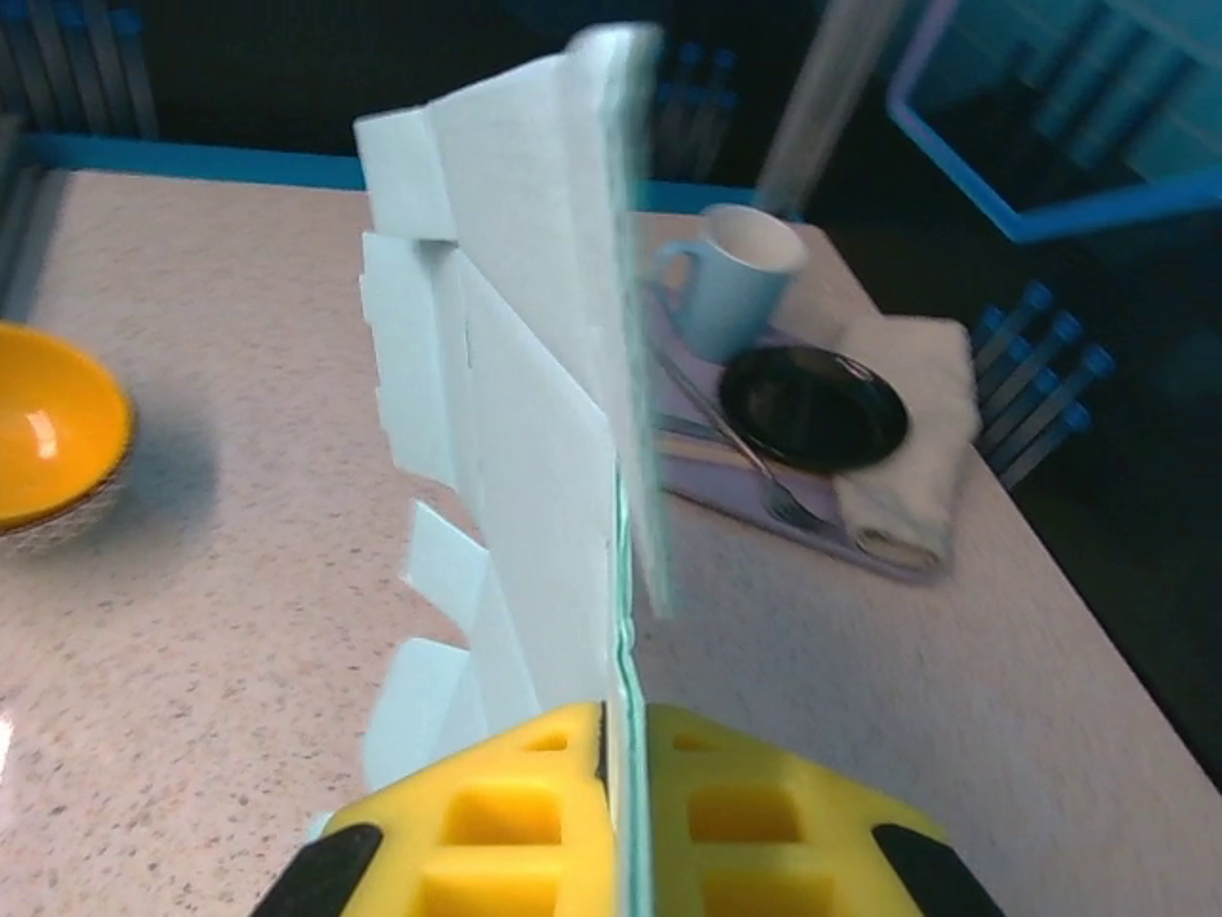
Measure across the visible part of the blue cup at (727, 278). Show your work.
Physical size ≈ 11.5 cm
Opposite edges: (674, 323), (789, 228)
Size in pixels = √((789 − 674)² + (323 − 228)²) = 149 px
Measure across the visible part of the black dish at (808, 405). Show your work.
Physical size ≈ 14.3 cm
Opposite edges: (720, 378), (902, 439)
Size in pixels = √((902 − 720)² + (439 − 378)²) = 192 px
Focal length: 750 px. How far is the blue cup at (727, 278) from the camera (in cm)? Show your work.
Depth = focal length × physical size ÷ size in pixels = 750 × 11.5 ÷ 149 = 57.9 cm
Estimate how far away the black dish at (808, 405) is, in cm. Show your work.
Depth = focal length × physical size ÷ size in pixels = 750 × 14.3 ÷ 192 = 55.9 cm
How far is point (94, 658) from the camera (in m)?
0.360
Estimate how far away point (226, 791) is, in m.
0.338
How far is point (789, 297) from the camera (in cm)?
72.4
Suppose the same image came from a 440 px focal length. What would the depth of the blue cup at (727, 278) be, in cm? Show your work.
Depth = focal length × physical size ÷ size in pixels = 440 × 11.5 ÷ 149 = 34.0 cm
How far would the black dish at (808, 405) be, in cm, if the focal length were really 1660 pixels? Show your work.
Depth = focal length × physical size ÷ size in pixels = 1660 × 14.3 ÷ 192 = 123.6 cm
